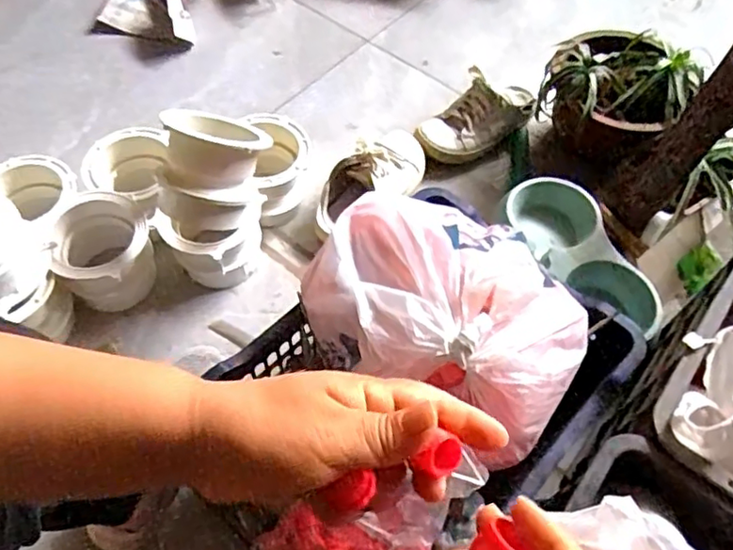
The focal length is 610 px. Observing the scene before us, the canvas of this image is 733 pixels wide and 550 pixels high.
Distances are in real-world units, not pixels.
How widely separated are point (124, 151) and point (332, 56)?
50.2cm

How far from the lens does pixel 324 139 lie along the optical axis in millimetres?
1078

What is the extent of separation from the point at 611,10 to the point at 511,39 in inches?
9.59

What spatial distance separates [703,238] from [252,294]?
26.93 inches

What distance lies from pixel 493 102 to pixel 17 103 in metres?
0.87

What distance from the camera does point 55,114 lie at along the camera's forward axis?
43.24 inches

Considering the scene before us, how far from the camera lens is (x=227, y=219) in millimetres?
792

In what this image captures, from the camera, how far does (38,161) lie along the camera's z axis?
0.86 meters

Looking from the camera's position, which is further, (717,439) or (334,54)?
(334,54)

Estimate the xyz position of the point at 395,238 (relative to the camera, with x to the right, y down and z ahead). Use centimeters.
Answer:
(2.8, -3.5, 58.1)

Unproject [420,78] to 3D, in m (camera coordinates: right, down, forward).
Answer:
(0.103, -0.378, 1.173)

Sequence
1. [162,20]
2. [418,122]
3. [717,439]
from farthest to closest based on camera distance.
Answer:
[162,20]
[418,122]
[717,439]

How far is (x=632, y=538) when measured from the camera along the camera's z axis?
277 mm

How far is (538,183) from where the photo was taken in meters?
0.92

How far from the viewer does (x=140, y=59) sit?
3.834ft

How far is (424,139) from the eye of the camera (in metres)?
1.05

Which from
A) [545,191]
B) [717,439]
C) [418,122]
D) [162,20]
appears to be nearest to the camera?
[717,439]

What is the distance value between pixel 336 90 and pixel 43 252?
1.922 ft

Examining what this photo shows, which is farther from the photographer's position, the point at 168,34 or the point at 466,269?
the point at 168,34

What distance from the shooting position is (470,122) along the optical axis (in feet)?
3.40

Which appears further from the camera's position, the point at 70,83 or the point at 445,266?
the point at 70,83

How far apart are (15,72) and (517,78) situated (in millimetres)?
969

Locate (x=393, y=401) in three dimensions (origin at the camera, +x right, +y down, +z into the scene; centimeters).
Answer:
(1.3, 5.9, 28.3)
